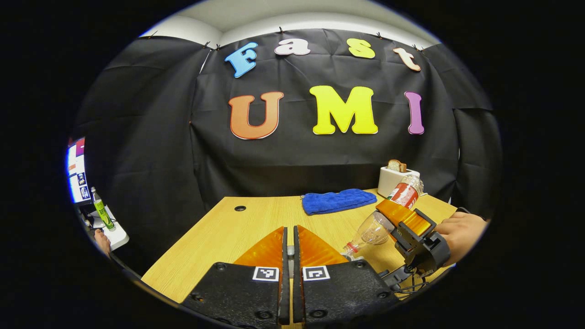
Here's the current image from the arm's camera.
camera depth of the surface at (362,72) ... 61.6 cm
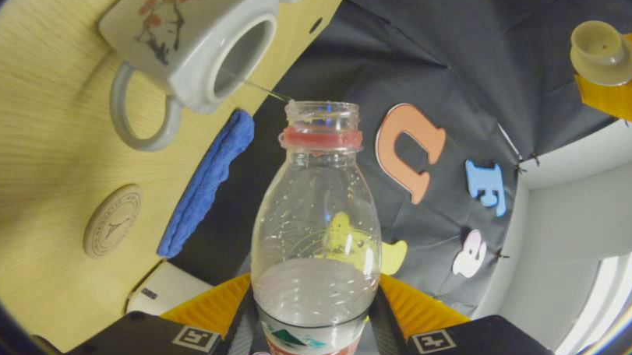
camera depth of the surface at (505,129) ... 116.6 cm
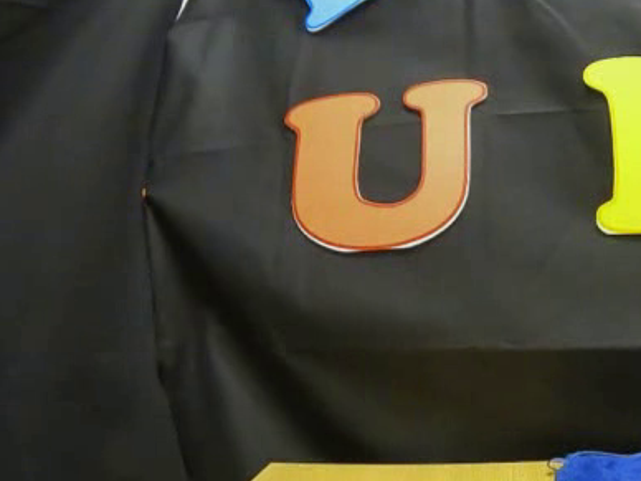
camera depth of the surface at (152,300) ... 86.9 cm
